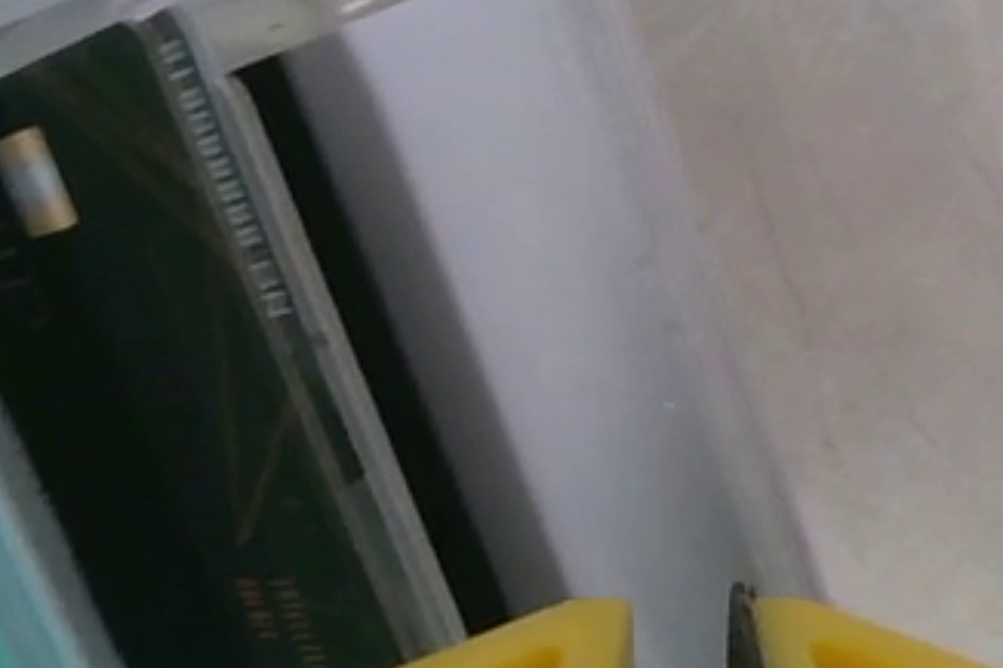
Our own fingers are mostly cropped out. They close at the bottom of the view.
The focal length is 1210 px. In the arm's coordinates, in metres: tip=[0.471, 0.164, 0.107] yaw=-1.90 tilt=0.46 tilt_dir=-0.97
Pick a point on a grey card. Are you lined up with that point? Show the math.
Grey card: at (518, 300)
Spot straight below the gripper: (606, 531)
Gap right in the image ≈ -0.008 m
Gap up in the image ≈ 0.024 m
Image right, in the arm's axes = (cos(yaw), sin(yaw)) = (cos(-1.90), sin(-1.90)) = (-0.323, -0.946)
Image up, in the arm's axes = (-sin(yaw), cos(yaw)) = (0.946, -0.323)
Move = gap right * image right + gap up * image up = -0.008 * (-0.323, -0.946) + 0.024 * (0.946, -0.323) = (0.025, 0.000) m
Goal = tip + move = (0.471, 0.164) + (0.025, 0.000) = (0.496, 0.164) m
Length of the move = sqrt(0.025^2 + 0.000^2) = 0.025 m
Lined up (within 0.02 m)? 0.025 >= 0.02, so no
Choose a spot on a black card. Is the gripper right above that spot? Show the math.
Black card: at (136, 392)
Spot straight below the gripper: (606, 531)
Gap right in the image ≈ -0.045 m
Gap up in the image ≈ 0.015 m
Image right, in the arm's axes = (cos(yaw), sin(yaw)) = (cos(-1.90), sin(-1.90)) = (-0.323, -0.946)
Image up, in the arm's axes = (-sin(yaw), cos(yaw)) = (0.946, -0.323)
Move = gap right * image right + gap up * image up = -0.045 * (-0.323, -0.946) + 0.015 * (0.946, -0.323) = (0.029, 0.038) m
Goal = tip + move = (0.471, 0.164) + (0.029, 0.038) = (0.500, 0.202) m
Length of the move = sqrt(0.029^2 + 0.038^2) = 0.048 m
Lined up (within 0.02 m)? 0.048 >= 0.02, so no
